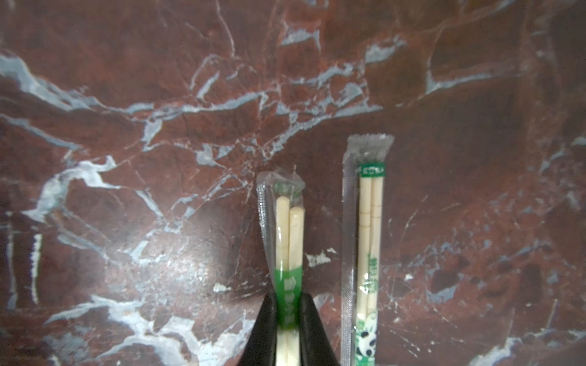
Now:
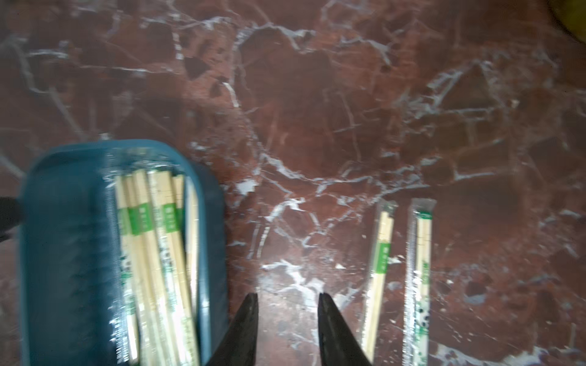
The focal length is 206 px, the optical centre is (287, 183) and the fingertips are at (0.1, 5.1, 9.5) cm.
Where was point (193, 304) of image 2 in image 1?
out of view
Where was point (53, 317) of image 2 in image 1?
out of view
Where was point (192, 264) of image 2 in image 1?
out of view
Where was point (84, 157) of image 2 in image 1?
out of view
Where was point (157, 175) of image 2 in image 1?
out of view
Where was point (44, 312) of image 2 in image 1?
out of view
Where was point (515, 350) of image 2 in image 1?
[484, 348]
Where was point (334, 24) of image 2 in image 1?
out of view
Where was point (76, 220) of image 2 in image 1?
out of view
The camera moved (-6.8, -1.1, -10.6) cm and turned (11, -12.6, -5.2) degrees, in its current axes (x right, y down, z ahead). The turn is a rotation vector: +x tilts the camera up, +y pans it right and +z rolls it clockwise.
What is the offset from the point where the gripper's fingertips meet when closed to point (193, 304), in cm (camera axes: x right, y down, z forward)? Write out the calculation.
Match in image 1: out of view, so can't triangulate
Depth ≈ 20.9 cm
Right of the camera ≈ -9.6 cm
Down from the camera ≈ 11.5 cm
From the fingertips = (right, down, depth) - fingertips = (-9.6, 11.5, 20.9) - (0.1, 5.1, 9.5) = (-9.7, 6.4, 11.4) cm
Between the fingers? no
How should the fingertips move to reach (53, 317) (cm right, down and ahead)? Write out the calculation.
Match in image 1: out of view, so can't triangulate
Depth ≈ 18.9 cm
Right of the camera ≈ -21.5 cm
Down from the camera ≈ 11.5 cm
From the fingertips = (right, down, depth) - fingertips = (-21.5, 11.5, 18.9) - (0.1, 5.1, 9.5) = (-21.6, 6.4, 9.4) cm
Between the fingers? no
